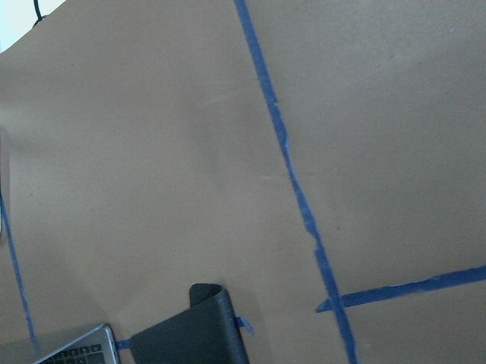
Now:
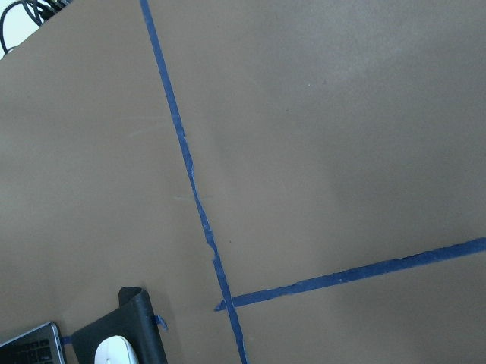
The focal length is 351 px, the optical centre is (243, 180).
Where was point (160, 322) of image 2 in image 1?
[244, 325]
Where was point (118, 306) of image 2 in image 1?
[188, 306]
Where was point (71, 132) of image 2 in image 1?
[127, 103]
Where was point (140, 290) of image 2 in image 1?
[219, 289]
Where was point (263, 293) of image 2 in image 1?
[385, 291]
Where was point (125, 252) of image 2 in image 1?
[197, 243]
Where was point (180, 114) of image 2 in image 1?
[269, 76]
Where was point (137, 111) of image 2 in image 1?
[212, 75]
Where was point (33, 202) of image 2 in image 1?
[80, 186]
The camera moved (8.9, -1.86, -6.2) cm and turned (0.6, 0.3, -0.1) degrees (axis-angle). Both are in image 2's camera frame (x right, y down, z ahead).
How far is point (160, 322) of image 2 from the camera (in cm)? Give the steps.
Same point in image 1: (244, 325)
Lens distortion: small
Without the rotation = (244, 325) rotated by (-0.6, -0.3, 0.1) degrees = (242, 329)
Parallax in x = 242 - 160 = 82 px
Pixels from centre = 242 - 243 = -1 px
Depth = (focal length * move right - pixels from centre * move ahead) / parallax = (351 * 8.9 - (-1) * (-6.2)) / 82 = (3123.9 - 6.2) / 82 = 3117.7 / 82 = 38.0 cm
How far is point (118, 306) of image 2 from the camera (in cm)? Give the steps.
Same point in image 1: (188, 306)
Lens distortion: small
Without the rotation = (188, 306) rotated by (-0.6, -0.3, 0.1) degrees = (186, 310)
Parallax in x = 186 - 118 = 68 px
Pixels from centre = 186 - 243 = -57 px
Depth = (focal length * move right - pixels from centre * move ahead) / parallax = (351 * 8.9 - (-57) * (-6.2)) / 68 = (3123.9 - 353.4) / 68 = 2770.5 / 68 = 40.7 cm
